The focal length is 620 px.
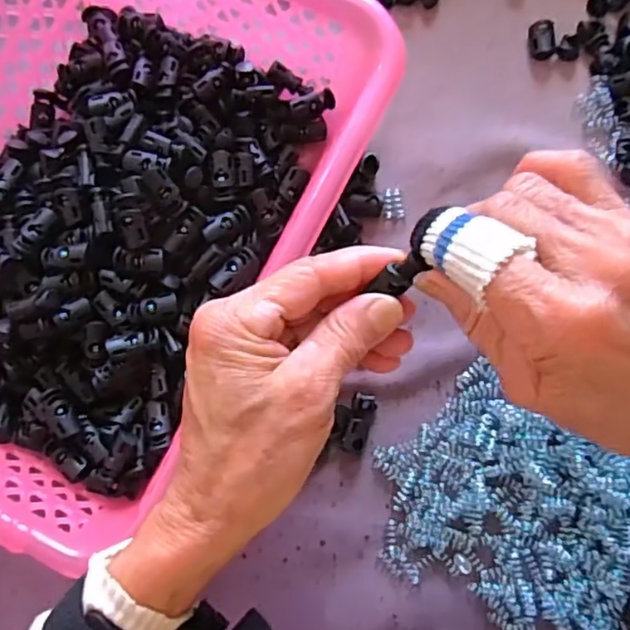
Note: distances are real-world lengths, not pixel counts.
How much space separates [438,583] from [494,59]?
11.98 inches

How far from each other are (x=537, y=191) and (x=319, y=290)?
0.280 feet

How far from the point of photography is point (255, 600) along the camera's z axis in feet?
1.143

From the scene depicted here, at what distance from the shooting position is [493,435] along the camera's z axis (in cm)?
34.6

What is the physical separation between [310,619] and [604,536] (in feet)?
0.533

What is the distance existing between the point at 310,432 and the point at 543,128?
252 millimetres

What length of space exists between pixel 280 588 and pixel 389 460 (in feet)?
0.313

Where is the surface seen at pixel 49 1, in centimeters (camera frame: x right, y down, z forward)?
(-15.1, -17.7, 34.5)

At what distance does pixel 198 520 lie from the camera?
216mm

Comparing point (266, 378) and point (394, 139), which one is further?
point (394, 139)

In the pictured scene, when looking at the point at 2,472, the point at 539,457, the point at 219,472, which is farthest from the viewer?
the point at 539,457

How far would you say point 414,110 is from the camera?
378 millimetres

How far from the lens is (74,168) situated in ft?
1.081

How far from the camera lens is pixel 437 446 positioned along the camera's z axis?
34.9cm

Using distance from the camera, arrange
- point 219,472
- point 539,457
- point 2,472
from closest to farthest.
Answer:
1. point 219,472
2. point 2,472
3. point 539,457

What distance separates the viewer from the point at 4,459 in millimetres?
319

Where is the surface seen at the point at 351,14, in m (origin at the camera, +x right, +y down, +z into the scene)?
(0.017, -0.145, 0.304)

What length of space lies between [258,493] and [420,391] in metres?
0.165

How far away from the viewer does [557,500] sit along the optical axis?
0.341 m

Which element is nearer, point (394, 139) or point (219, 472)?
point (219, 472)

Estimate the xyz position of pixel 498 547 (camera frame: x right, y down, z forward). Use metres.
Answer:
(0.099, 0.127, 0.343)

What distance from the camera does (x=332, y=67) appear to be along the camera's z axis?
0.345m

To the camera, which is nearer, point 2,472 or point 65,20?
point 2,472
